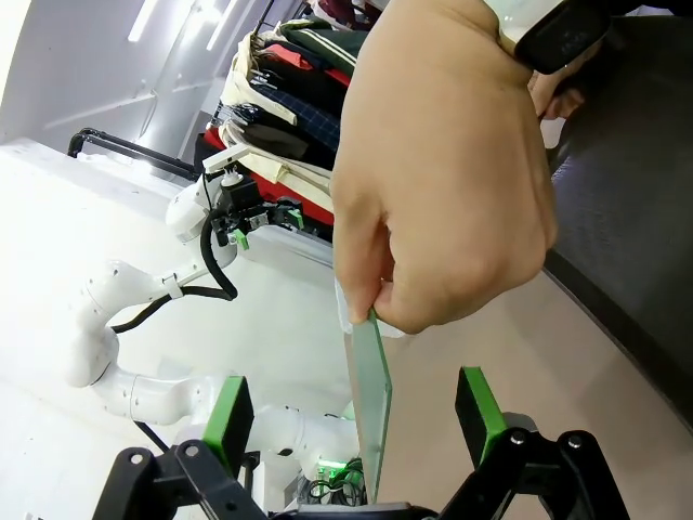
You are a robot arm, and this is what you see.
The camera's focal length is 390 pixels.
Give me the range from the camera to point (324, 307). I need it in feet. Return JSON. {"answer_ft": 6.3}
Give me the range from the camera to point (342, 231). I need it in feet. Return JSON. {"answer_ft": 0.6}
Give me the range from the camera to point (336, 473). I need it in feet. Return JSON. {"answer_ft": 2.7}
